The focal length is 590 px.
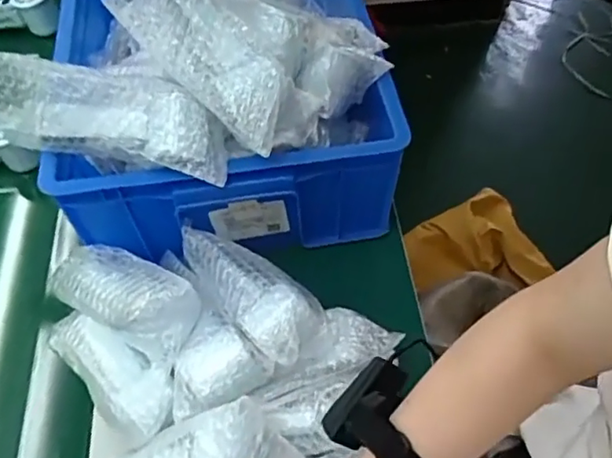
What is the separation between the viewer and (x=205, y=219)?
0.621 m

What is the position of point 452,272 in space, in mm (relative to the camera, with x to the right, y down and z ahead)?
(367, 109, 1460)

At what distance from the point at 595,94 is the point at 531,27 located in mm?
351

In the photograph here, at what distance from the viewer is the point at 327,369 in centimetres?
52.2

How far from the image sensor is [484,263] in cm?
146.7

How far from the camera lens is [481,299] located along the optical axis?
1.008 metres

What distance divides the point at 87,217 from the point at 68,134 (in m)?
0.089

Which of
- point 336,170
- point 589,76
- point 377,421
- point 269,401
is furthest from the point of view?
point 589,76

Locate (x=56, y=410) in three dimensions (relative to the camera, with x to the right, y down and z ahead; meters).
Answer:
(-0.246, 0.180, 0.584)

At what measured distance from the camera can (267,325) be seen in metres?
0.504

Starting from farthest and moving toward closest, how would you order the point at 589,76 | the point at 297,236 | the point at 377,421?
the point at 589,76, the point at 297,236, the point at 377,421

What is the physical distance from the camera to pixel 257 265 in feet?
1.787

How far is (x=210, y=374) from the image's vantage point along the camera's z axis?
1.618 feet

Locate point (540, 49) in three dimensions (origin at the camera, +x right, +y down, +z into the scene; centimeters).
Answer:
(76.8, -58.6, 190.4)

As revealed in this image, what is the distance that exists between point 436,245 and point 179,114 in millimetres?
1051

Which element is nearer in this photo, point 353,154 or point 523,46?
point 353,154

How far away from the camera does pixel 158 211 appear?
23.58 inches

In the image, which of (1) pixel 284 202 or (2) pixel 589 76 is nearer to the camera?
(1) pixel 284 202

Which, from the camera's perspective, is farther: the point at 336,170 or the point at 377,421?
the point at 336,170

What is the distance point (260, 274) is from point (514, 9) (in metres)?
1.827

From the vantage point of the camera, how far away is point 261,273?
1.762 ft

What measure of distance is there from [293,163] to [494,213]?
107.2 centimetres

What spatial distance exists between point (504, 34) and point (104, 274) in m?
1.754
